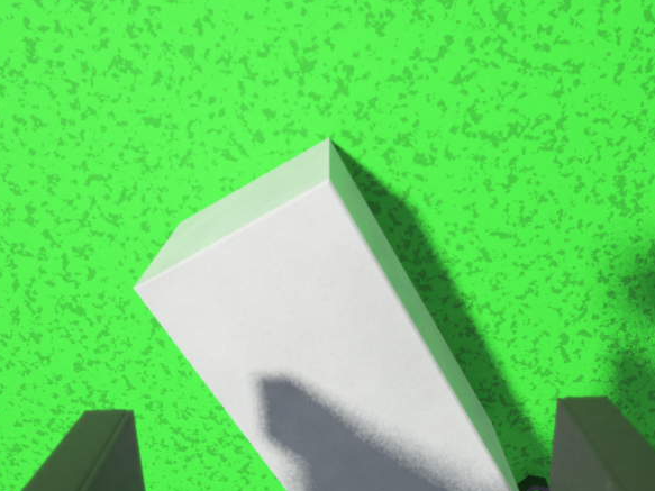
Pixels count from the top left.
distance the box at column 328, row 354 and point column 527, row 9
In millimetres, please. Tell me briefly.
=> It's about 130 millimetres.
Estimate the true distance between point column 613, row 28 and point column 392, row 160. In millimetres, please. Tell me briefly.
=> Approximately 84 millimetres.
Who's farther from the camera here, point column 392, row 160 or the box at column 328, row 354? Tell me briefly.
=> Point column 392, row 160 is farther.
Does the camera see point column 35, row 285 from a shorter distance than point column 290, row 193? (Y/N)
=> N
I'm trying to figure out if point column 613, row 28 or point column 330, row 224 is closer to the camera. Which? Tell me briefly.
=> Point column 330, row 224 is the nearer one.
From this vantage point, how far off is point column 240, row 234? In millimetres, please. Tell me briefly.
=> Around 165 millimetres.
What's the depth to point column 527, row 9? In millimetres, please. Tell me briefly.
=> Depth: 201 millimetres.
